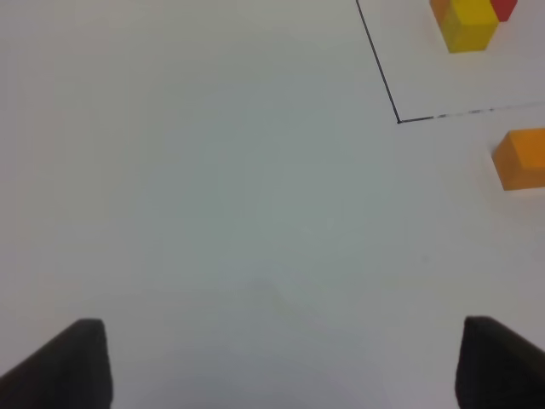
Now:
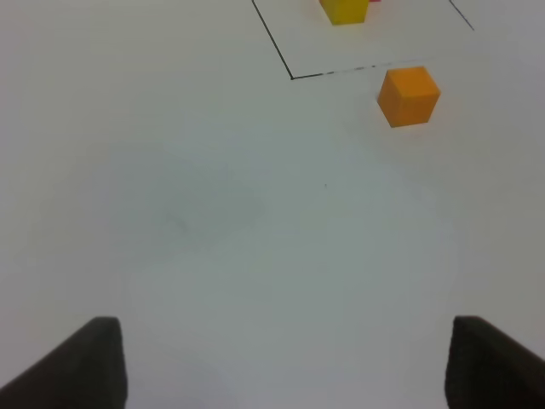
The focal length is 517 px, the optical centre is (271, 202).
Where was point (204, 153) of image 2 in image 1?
[302, 209]
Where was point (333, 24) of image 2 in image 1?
[450, 51]
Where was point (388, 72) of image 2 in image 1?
[510, 132]
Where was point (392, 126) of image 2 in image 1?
[505, 189]
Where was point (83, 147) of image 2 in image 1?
[185, 194]
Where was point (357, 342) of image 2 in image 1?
out of view
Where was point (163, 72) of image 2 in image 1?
[265, 107]
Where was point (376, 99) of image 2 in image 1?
[491, 153]
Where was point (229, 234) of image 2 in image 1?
[322, 307]
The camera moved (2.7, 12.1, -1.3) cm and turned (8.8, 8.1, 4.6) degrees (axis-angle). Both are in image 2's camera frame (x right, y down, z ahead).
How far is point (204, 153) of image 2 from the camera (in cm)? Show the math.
In image 1: (302, 209)
Lens distortion: small
Without the rotation = (302, 209) rotated by (-8.8, -8.1, -4.6) degrees = (232, 290)
Shift in y = 290 - 153 = 137 px
Pixels from centre = 290 - 202 = 88 px
Depth = (focal length * move down - pixels from centre * move ahead) / shift = (517 * 12.1 - 88 * (-1.3)) / 137 = (6255.7 - (-114.4)) / 137 = 6370.1 / 137 = 46.5 cm
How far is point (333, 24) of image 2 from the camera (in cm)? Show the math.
In image 1: (450, 51)
Lens distortion: small
Without the rotation = (450, 51) rotated by (-8.8, -8.1, -4.6) degrees = (358, 128)
Shift in y = 128 - 24 = 104 px
Pixels from centre = 128 - 202 = -74 px
Depth = (focal length * move down - pixels from centre * move ahead) / shift = (517 * 12.1 - (-74) * (-1.3)) / 104 = (6255.7 - 96.2) / 104 = 6159.5 / 104 = 59.2 cm
